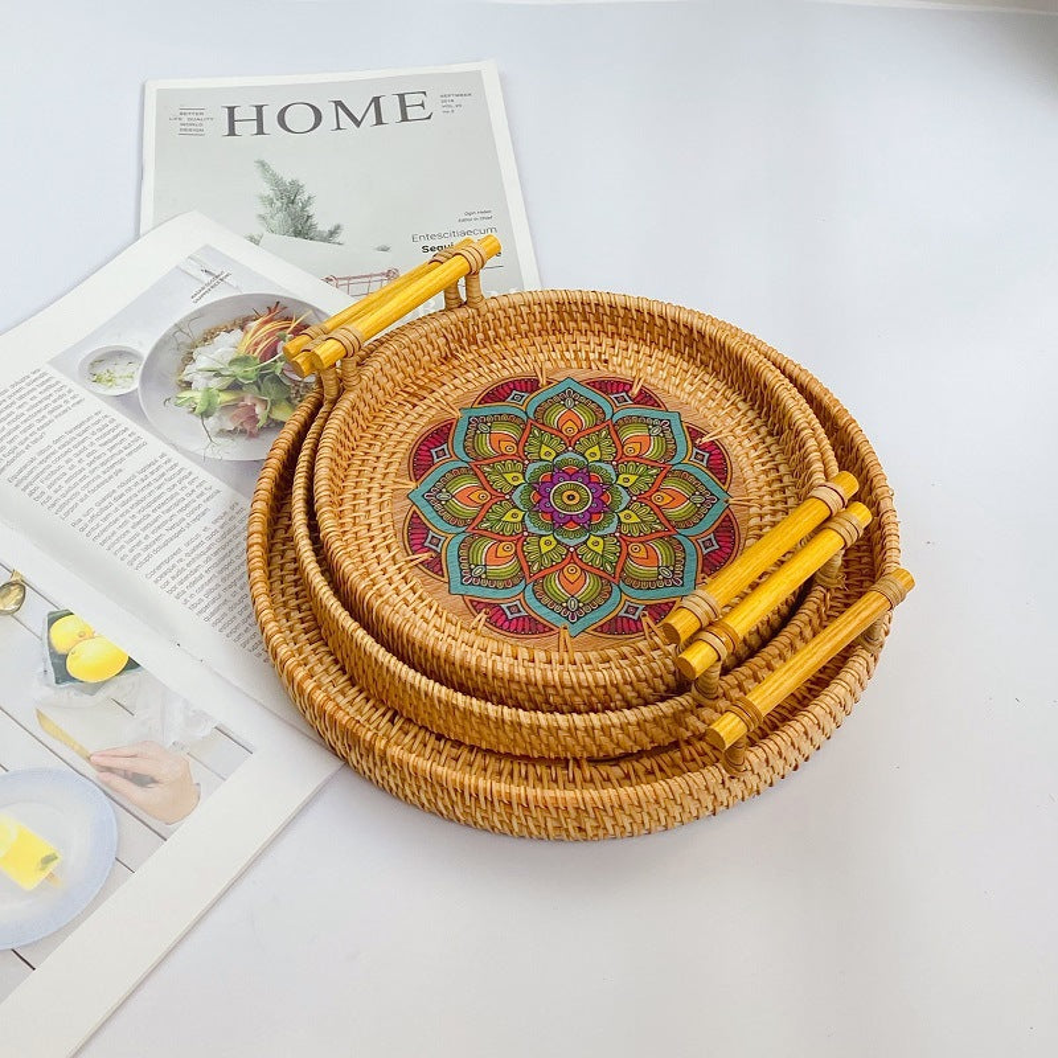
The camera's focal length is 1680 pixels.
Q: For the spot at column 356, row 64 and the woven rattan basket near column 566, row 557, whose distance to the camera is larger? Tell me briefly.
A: It's the spot at column 356, row 64.
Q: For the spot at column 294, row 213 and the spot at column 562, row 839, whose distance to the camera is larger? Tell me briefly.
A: It's the spot at column 294, row 213.
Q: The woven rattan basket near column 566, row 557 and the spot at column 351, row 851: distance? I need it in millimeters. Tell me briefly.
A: ~169 mm
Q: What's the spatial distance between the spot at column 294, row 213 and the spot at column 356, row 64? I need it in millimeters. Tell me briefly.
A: I get 136 mm.
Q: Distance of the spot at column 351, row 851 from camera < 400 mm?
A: No.
